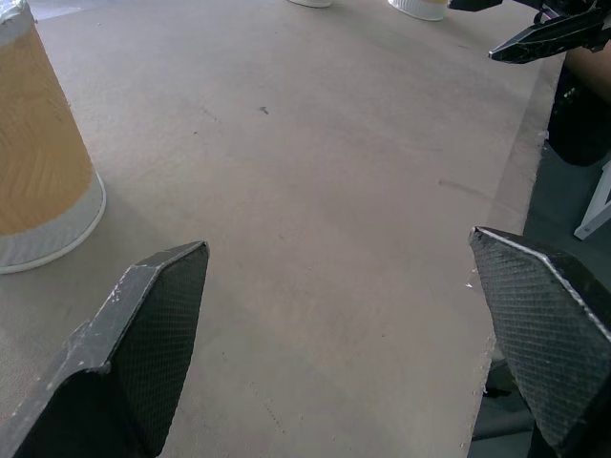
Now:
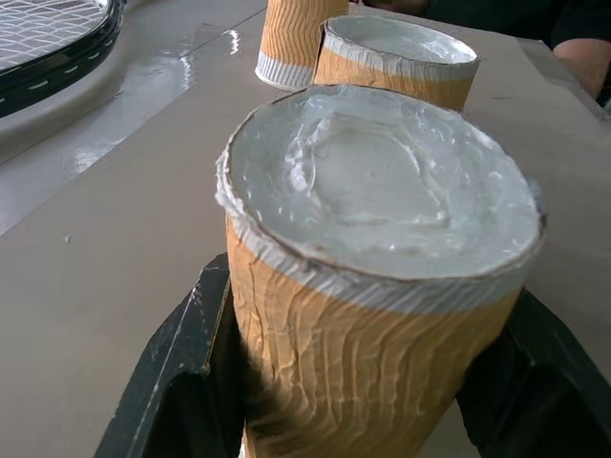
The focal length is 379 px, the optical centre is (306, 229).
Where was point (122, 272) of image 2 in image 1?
[119, 36]
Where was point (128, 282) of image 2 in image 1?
[119, 39]
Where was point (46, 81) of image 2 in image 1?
out of view
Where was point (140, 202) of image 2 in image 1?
[145, 19]
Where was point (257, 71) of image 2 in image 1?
out of view
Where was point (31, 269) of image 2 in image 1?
[80, 25]
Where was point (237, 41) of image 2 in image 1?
out of view
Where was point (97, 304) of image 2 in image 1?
[102, 41]
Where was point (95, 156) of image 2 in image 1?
out of view
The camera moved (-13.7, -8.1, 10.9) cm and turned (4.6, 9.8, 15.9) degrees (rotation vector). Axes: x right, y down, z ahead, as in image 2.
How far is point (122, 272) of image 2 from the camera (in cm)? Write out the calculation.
Match in image 1: (119, 36)
Lens distortion: small
Corrected for the turn = (119, 36) rotated by (-4.6, -9.8, -15.9) degrees = (-9, 124)
Parallax in y = 124 − 272 = -148 px
Pixels from centre = 124 − 229 = -105 px
Depth = (focal length × move down − pixels from centre × move ahead) / parallax = (379 × (-8.1) − (-105) × 10.9) / (-148) = (-3069.9 − (-1144.5)) / (-148) = -1925.4 / (-148) = 13.0 cm
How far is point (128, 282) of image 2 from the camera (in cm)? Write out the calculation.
Match in image 1: (119, 39)
Lens distortion: small
Corrected for the turn = (119, 39) rotated by (-4.6, -9.8, -15.9) degrees = (-8, 127)
Parallax in y = 127 − 282 = -155 px
Pixels from centre = 127 − 229 = -102 px
Depth = (focal length × move down − pixels from centre × move ahead) / parallax = (379 × (-8.1) − (-102) × 10.9) / (-155) = (-3069.9 − (-1111.8)) / (-155) = -1958.1 / (-155) = 12.6 cm
